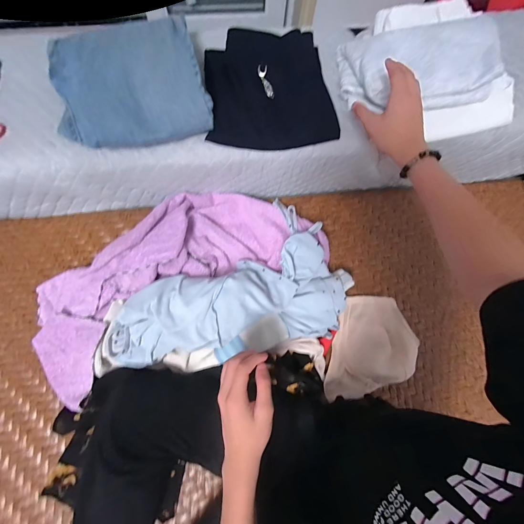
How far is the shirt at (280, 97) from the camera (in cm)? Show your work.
Edge pixels: (206, 89), (327, 89)
True size ≈ 22.1 cm
Apparent size = 327 - 206 = 121 px
Focal length ≈ 270 px
Depth = focal length · true size / apparent size = 270 · 22.1 / 121 = 49.3 cm
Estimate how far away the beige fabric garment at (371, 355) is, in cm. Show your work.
Edge pixels: (359, 296), (359, 398)
True size ≈ 20.9 cm
Apparent size = 398 - 296 = 102 px
Depth = focal length · true size / apparent size = 270 · 20.9 / 102 = 55.3 cm
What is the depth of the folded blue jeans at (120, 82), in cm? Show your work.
Edge pixels: (50, 82), (203, 83)
True size ≈ 26.8 cm
Apparent size = √((203 - 50)² + (83 - 82)²) = 153 px
Depth = focal length · true size / apparent size = 270 · 26.8 / 153 = 47.3 cm
